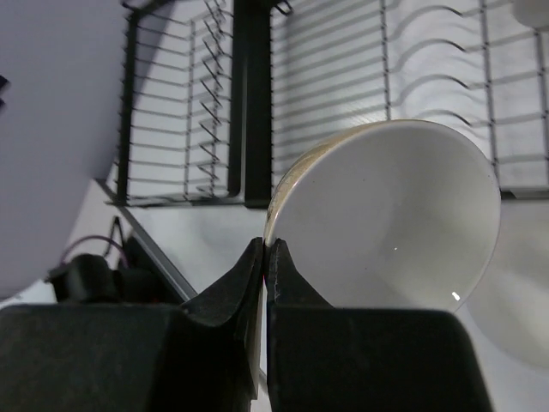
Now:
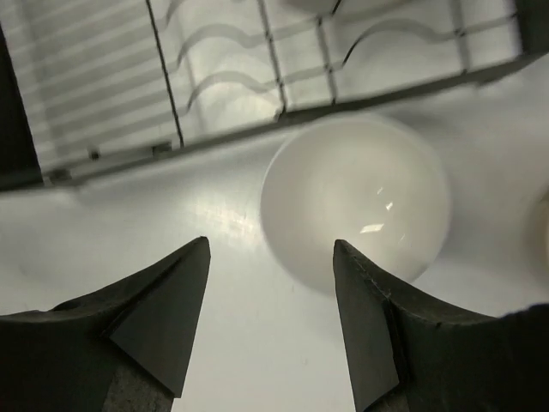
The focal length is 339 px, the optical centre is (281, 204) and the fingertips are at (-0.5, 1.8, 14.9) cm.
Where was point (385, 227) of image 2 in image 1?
out of view
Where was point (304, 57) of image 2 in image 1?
[522, 102]
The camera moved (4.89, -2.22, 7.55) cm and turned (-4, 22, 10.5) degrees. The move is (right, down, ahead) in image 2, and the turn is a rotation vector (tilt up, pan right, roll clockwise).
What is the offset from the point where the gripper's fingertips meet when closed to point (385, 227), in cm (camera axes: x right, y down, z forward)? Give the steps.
Same point in image 1: out of view, so can't triangulate
Depth ≈ 26.7 cm
Right of the camera = (x - centre x) * depth / focal length = (385 - 281) * 26.7 / 339 = 8.2 cm
Down from the camera = (y - centre y) * depth / focal length = (227 - 204) * 26.7 / 339 = 1.8 cm
From the fingertips = (right, down, depth) - fingertips = (8.2, 1.8, 26.7) - (-0.5, 1.8, 14.9) = (8.7, 0.0, 11.8) cm
If I closed now, would that point be between the fingertips? no
